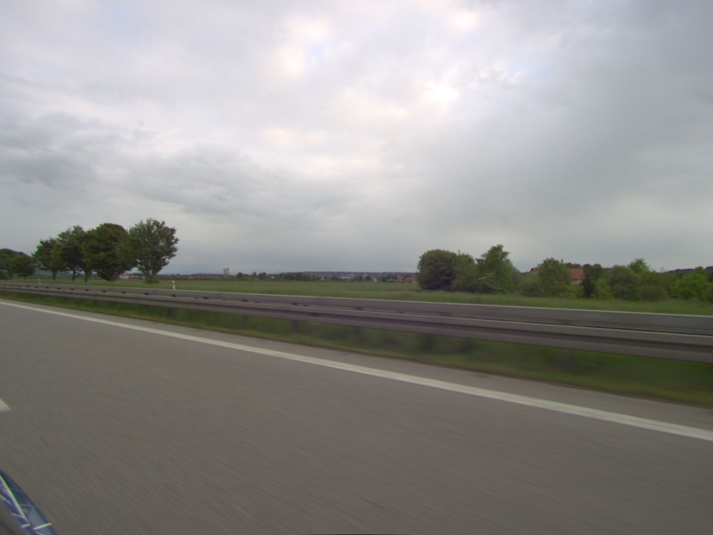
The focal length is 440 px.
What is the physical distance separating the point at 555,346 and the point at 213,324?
8872 mm

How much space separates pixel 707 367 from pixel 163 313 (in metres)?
13.7

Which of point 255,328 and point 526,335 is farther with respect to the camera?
point 255,328

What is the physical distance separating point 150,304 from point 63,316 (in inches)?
145

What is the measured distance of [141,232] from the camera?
64.5 metres

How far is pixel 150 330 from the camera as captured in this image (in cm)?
1148

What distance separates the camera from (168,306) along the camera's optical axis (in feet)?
45.3

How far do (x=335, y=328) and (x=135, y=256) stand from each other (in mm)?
61932

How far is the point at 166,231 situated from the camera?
219 feet

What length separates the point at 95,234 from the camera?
73.9 m

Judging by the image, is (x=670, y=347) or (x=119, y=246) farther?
(x=119, y=246)

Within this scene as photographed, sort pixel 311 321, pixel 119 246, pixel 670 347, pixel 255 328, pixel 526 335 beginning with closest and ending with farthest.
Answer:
1. pixel 670 347
2. pixel 526 335
3. pixel 311 321
4. pixel 255 328
5. pixel 119 246

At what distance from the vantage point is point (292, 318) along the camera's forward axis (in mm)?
9917

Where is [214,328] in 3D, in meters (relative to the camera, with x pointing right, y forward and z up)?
(-3.63, 11.38, -1.51)

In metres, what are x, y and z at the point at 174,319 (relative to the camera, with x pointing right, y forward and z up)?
(-5.67, 13.86, -1.57)

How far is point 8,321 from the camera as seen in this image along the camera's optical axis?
45.9 feet

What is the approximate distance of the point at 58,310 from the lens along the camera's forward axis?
59.0ft

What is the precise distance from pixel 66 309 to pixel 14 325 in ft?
19.2

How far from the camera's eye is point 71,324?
514 inches

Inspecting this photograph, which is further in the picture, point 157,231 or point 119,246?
point 119,246

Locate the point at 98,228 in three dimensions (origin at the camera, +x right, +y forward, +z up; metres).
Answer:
(-46.26, 79.93, 6.85)

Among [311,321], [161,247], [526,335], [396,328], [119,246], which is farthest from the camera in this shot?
[119,246]

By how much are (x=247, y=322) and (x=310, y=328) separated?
1918mm
